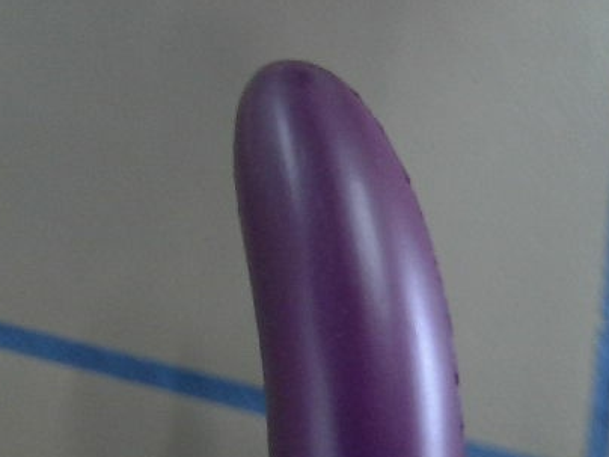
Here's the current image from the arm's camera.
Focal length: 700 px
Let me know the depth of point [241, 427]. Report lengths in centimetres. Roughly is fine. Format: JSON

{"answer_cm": 27}

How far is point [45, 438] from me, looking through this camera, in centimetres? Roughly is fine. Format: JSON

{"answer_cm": 26}

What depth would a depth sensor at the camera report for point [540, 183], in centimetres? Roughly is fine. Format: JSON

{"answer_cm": 28}

